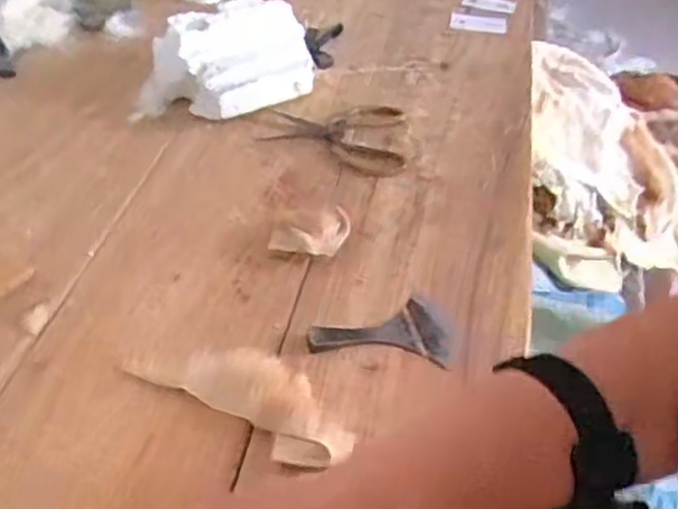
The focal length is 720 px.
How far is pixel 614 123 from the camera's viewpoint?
55.62 inches

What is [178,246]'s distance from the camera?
676 millimetres

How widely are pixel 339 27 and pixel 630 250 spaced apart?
2.518 ft

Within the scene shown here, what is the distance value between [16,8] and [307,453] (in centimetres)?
81.3

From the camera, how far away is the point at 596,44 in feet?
8.580

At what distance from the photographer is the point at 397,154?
0.843 meters

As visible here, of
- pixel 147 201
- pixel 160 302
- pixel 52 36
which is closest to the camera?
pixel 160 302

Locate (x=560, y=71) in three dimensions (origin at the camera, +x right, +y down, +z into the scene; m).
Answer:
(0.441, -0.365, 1.499)

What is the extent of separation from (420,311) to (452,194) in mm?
194

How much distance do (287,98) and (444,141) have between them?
0.198 metres

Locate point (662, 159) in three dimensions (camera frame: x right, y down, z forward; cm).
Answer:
(64.0, -18.6, 149.4)

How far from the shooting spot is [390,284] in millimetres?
695

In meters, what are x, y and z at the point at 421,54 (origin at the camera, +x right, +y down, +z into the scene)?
(0.113, -0.276, 1.026)

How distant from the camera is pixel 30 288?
0.641m

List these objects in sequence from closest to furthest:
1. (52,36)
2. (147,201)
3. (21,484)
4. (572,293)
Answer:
(21,484) → (147,201) → (52,36) → (572,293)

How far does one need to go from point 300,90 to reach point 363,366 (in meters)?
0.425

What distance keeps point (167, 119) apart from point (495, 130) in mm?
398

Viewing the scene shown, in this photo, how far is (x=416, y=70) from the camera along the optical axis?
1001mm

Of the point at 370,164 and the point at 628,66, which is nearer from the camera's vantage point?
the point at 370,164

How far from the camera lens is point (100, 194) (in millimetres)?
725

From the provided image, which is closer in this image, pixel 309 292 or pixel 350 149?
pixel 309 292

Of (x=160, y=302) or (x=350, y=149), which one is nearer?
(x=160, y=302)

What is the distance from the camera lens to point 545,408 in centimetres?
38.9
